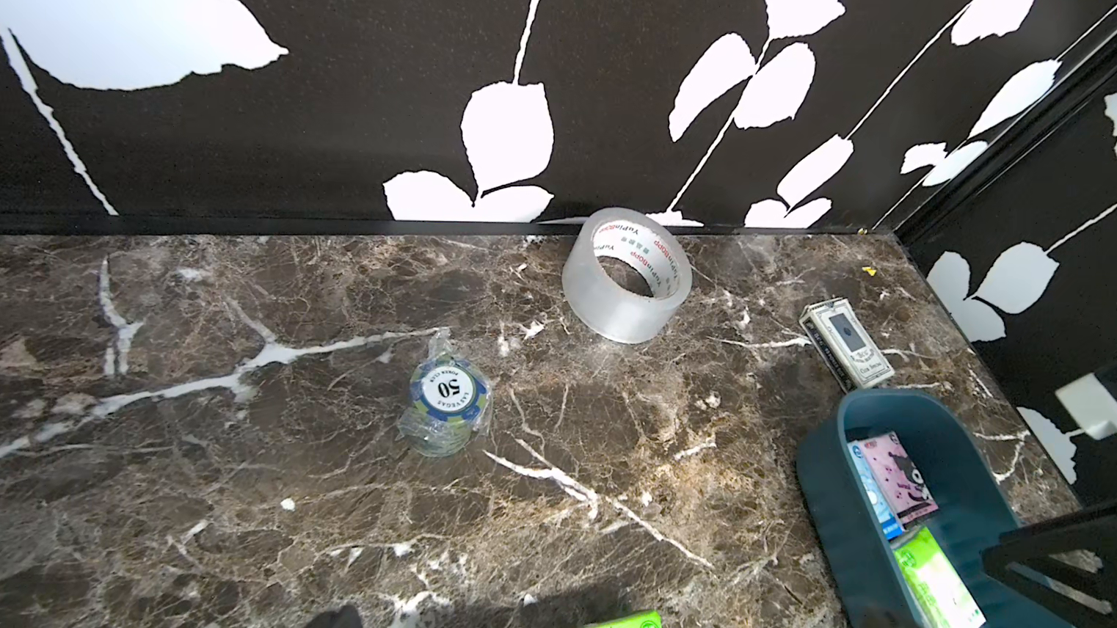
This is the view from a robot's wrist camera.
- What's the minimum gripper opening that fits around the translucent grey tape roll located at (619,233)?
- 92 mm
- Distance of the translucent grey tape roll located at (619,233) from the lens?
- 424 mm
